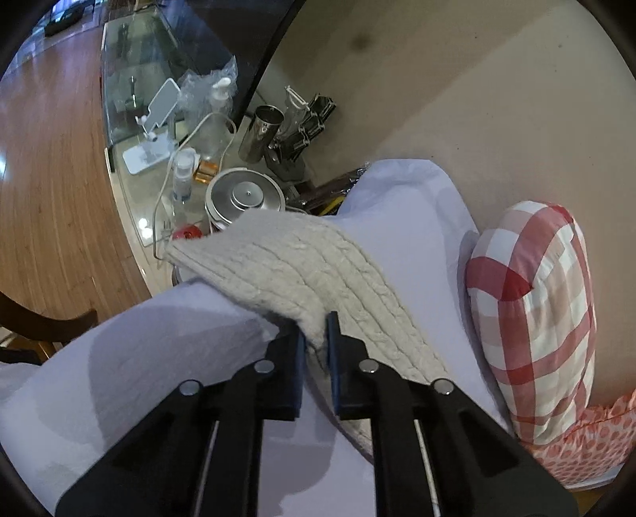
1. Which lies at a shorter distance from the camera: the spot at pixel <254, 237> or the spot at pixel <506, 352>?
Should be the spot at pixel <254, 237>.
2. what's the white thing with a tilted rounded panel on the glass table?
looks like a phone stand
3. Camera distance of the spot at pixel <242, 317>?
I'd say 12.2 cm.
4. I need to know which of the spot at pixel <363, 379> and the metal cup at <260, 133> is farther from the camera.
The metal cup at <260, 133>.
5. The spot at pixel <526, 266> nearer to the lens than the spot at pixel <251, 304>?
no
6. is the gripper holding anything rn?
Yes, it has a cream cable-knit cloth between its jaws.
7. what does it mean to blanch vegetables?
boil briefly, then chill in ice water
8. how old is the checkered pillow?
can't tell from a photo
